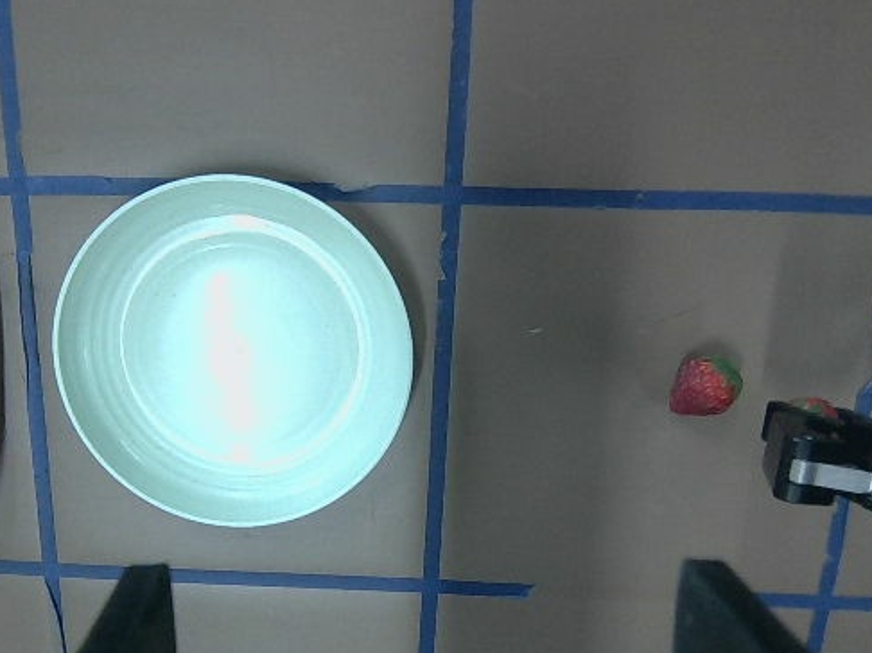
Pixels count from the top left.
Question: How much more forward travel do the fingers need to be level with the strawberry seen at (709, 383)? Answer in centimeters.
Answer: 29.0cm

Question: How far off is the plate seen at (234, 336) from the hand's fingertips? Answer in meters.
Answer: 0.330m

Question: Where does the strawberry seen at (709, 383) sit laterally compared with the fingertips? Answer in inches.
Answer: 6.5in to the right

